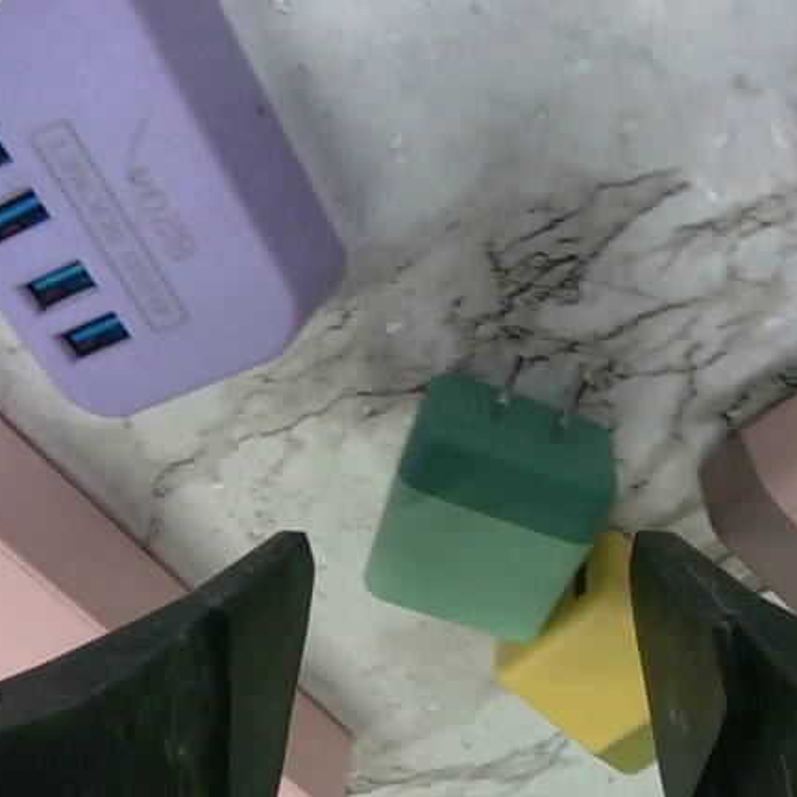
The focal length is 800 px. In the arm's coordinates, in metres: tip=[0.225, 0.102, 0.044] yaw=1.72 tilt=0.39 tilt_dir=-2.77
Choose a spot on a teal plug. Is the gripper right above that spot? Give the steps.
Teal plug: at (502, 489)
Where the gripper would land: (478, 528)
Offset right in the picture ≈ 0.004 m
Offset up in the picture ≈ 0.008 m
Picture right, in the arm's axes = (cos(yaw), sin(yaw)) = (cos(1.72), sin(1.72)) = (-0.149, 0.989)
Picture up, in the arm's axes = (-sin(yaw), cos(yaw)) = (-0.989, -0.149)
Move = offset right × picture right + offset up × picture up = 0.004 × (-0.149, 0.989) + 0.008 × (-0.989, -0.149) = (-0.009, 0.003) m
Target = tip + move = (0.225, 0.102) + (-0.009, 0.003) = (0.216, 0.105) m
Length of the move = √((-0.009)² + 0.003²) = 0.009 m
Lined up (within 0.02 m)? 0.009 < 0.02, so yes
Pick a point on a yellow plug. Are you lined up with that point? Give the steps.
Yellow plug: at (572, 674)
Where the gripper would land: (478, 528)
Offset right in the picture ≈ 0.019 m
Offset up in the picture ≈ -0.039 m
Picture right, in the arm's axes = (cos(yaw), sin(yaw)) = (cos(1.72), sin(1.72)) = (-0.149, 0.989)
Picture up, in the arm's axes = (-sin(yaw), cos(yaw)) = (-0.989, -0.149)
Move = offset right × picture right + offset up × picture up = 0.019 × (-0.149, 0.989) + (-0.039) × (-0.989, -0.149) = (0.036, 0.025) m
Target = tip + move = (0.225, 0.102) + (0.036, 0.025) = (0.261, 0.127) m
Length of the move = √(0.036² + 0.025²) = 0.044 m
Lined up (within 0.02 m)? 0.044 ≥ 0.02, so no
